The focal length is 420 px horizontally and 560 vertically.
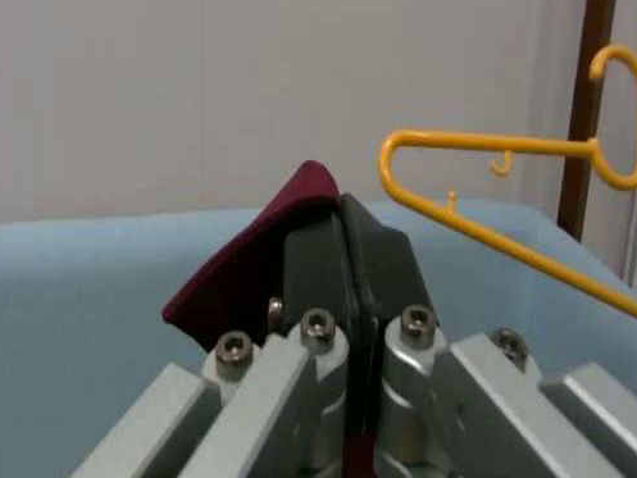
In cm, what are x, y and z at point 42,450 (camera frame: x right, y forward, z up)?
(-33.4, 48.6, -19.2)

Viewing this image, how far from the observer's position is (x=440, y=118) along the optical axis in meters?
0.845

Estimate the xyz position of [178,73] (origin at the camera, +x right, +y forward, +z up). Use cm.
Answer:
(-21.7, 62.6, 19.2)

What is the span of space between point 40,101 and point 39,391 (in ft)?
0.952

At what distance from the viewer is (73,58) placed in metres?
0.553

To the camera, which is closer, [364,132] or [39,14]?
[39,14]

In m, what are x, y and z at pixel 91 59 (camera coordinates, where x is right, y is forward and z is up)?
(-0.322, 0.564, 0.191)

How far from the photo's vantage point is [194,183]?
67.3 centimetres

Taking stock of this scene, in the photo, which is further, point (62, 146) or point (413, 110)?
point (413, 110)

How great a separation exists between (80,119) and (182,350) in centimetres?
29.0

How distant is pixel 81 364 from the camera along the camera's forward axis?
494 mm

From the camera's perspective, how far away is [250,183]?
0.713 meters

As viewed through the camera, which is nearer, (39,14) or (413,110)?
(39,14)

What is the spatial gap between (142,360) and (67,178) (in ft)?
0.779

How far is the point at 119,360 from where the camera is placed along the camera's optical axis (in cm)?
51.2

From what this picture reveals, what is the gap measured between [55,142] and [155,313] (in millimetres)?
241

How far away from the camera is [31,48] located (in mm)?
527

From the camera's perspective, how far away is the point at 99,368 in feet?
1.651

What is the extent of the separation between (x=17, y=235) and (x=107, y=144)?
161 millimetres

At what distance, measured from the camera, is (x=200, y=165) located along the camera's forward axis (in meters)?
0.671

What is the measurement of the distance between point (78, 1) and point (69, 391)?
0.387 meters
